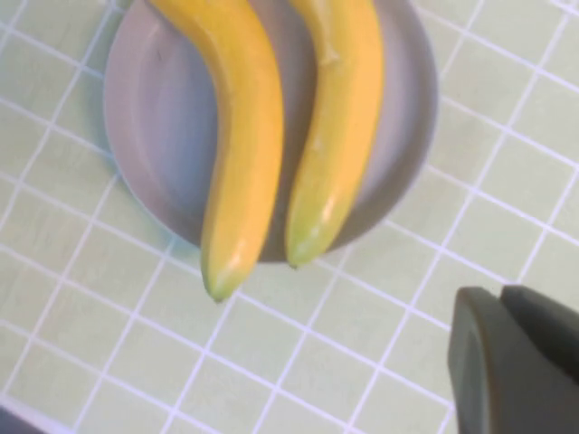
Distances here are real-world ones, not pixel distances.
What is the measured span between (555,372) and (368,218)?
0.866ft

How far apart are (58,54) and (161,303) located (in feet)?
0.561

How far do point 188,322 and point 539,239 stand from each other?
0.234m

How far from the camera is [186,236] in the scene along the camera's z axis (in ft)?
1.109

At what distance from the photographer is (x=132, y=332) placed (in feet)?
1.141

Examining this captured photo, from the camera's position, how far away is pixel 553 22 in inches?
14.25

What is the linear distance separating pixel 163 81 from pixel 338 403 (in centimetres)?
23.1

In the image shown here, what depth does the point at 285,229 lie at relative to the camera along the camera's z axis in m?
0.334

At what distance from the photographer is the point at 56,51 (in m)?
0.348

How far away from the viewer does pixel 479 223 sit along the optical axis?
1.172ft

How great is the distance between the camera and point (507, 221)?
1.174 ft

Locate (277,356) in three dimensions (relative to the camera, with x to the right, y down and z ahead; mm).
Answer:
(-3, 86, 350)

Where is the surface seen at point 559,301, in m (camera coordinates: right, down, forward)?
(0.180, 0.051, 0.357)

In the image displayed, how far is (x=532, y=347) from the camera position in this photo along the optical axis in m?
0.089

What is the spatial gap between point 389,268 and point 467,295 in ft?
0.800

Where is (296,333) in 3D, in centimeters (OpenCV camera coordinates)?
(0.9, 7.1, 35.1)

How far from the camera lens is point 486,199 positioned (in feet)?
1.174

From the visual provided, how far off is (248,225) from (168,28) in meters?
0.134
